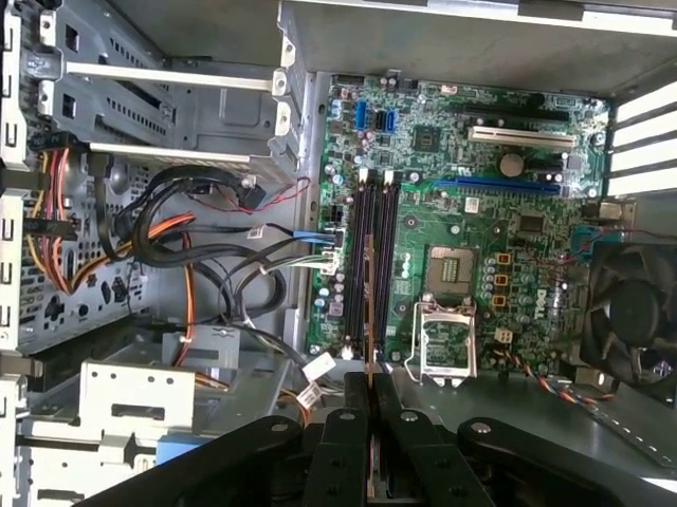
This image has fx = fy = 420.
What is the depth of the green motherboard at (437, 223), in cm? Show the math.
Actual span ≈ 23.6 cm
Edge pixels: (320, 213), (594, 237)
Span in pixels = √((594 − 320)² + (237 − 213)²) = 275 px
Distance = focal length × actual span ÷ span in pixels = 420 × 23.6 ÷ 275 = 36.0 cm
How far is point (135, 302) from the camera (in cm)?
35.1
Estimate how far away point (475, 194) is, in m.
0.360
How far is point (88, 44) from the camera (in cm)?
23.5
